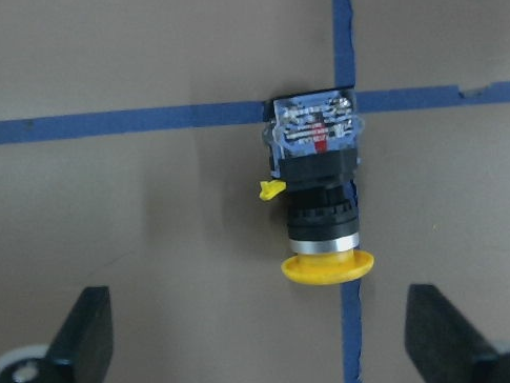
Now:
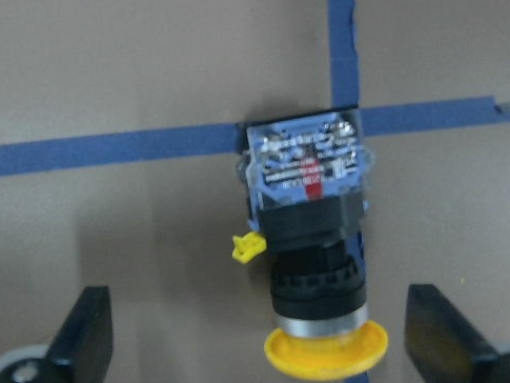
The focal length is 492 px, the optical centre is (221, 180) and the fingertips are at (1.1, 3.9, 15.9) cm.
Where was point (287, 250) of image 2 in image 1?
[300, 189]
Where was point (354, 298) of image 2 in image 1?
[349, 226]
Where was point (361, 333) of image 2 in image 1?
[354, 254]
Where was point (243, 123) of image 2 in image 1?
[269, 100]
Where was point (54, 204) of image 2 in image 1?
[126, 158]
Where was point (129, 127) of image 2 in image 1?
[184, 102]
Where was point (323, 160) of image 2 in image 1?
[328, 124]
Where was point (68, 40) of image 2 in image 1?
[140, 36]
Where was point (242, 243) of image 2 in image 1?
[267, 186]
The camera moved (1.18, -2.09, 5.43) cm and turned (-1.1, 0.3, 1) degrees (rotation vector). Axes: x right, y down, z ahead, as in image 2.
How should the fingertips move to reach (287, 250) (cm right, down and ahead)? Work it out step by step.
Same point in image 1: (300, 189)
Lens distortion: small
Without the rotation = (300, 189) rotated by (1.1, -0.3, -1) degrees = (297, 178)
Parallax in y = 178 - 250 = -72 px
Pixels from centre = 178 - 180 = -2 px
Depth = (focal length × move down - pixels from centre × move ahead) / parallax = (492 × (-2.09) - (-2) × 5.43) / (-72) = (-1028.28 - (-10.86)) / (-72) = -1017.42 / (-72) = 14.1 cm
Right of the camera = (x - centre x) × depth / focal length = (287 - 221) × 14.1 / 492 = 1.9 cm
Down from the camera = (y - centre y) × depth / focal length = (250 - 180) × 14.1 / 492 = 2.0 cm
Offset = (right, down, depth) - fingertips = (1.9, 2.0, 14.1) - (1.1, 3.9, 15.9) = (0.8, -1.9, -1.8) cm
Between the fingers? no
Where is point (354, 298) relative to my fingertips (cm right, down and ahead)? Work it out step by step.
Same point in image 1: (349, 226)
Lens distortion: small
Without the rotation = (349, 226) rotated by (1.1, -0.3, -1) degrees = (347, 214)
Parallax in y = 214 - 298 = -84 px
Pixels from centre = 214 - 180 = 34 px
Depth = (focal length × move down - pixels from centre × move ahead) / parallax = (492 × (-2.09) - 34 × 5.43) / (-84) = (-1028.28 - 184.62) / (-84) = -1212.9 / (-84) = 14.4 cm
Right of the camera = (x - centre x) × depth / focal length = (354 - 221) × 14.4 / 492 = 3.9 cm
Down from the camera = (y - centre y) × depth / focal length = (298 - 180) × 14.4 / 492 = 3.5 cm
Offset = (right, down, depth) - fingertips = (3.9, 3.5, 14.4) - (1.1, 3.9, 15.9) = (2.8, -0.4, -1.5) cm
Between the fingers? maybe
